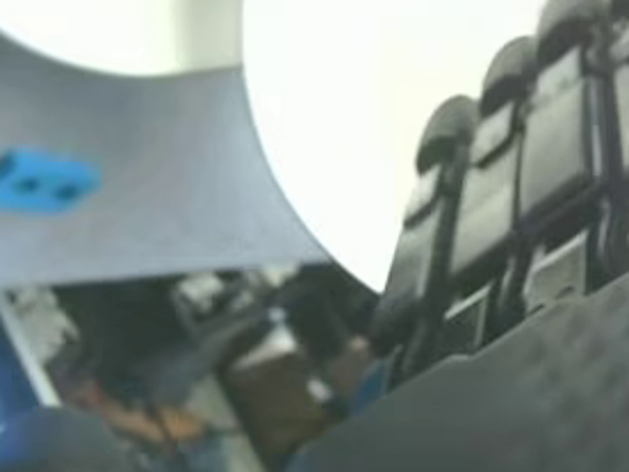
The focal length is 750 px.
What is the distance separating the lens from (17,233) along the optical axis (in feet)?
1.169

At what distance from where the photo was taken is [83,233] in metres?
0.387

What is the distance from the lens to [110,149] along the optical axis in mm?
332

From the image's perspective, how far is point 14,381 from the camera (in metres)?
0.616

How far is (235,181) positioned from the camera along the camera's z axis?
420mm

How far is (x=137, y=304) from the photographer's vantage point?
1614 mm

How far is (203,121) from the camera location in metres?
0.349

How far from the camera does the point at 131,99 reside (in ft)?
1.008

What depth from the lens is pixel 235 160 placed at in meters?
0.398
